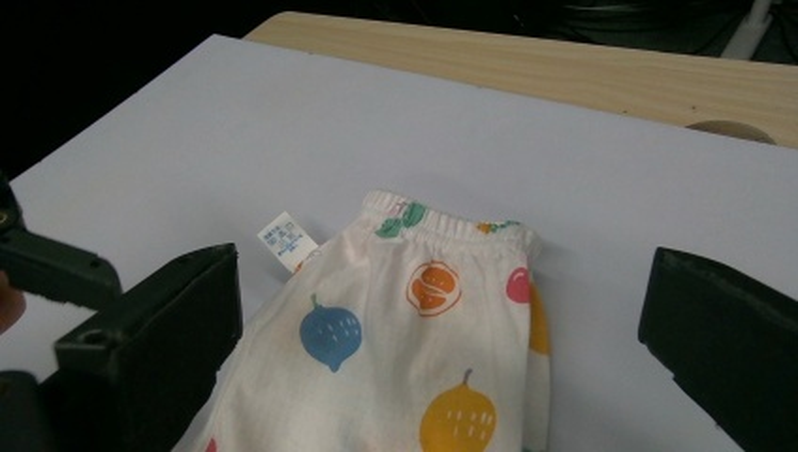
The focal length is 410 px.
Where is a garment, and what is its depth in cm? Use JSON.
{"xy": [386, 353], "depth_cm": 18.0}
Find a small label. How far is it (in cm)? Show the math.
Location: (283, 236)
Edges: (270, 224), (305, 259)
Apparent size = sqrt((305 - 270)^2 + (259 - 224)^2) = 49 px
Actual size ≈ 2.8 cm
Depth = focal length * actual size / apparent size = 410 * 2.8 / 49 = 23.4 cm
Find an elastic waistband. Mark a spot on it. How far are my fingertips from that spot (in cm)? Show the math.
Where the fingertips would meet: at (430, 249), depth ≈ 11.2 cm
Elastic waistband: at (405, 219), depth ≈ 20.1 cm
Ahead = object depth - fingertip depth = 20.1 - 11.2 = 8.9 cm
Right of the fingertips ≈ -0.5 cm
Down from the fingertips ≈ -1.0 cm
Straight-line distance = sqrt(ahead^2 + right^2 + down^2) = sqrt(8.9^2 + (-0.5)^2 + (-1.0)^2) = 9.0 cm
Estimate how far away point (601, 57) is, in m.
0.316
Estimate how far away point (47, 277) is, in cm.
13.3
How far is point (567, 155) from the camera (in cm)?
23.5
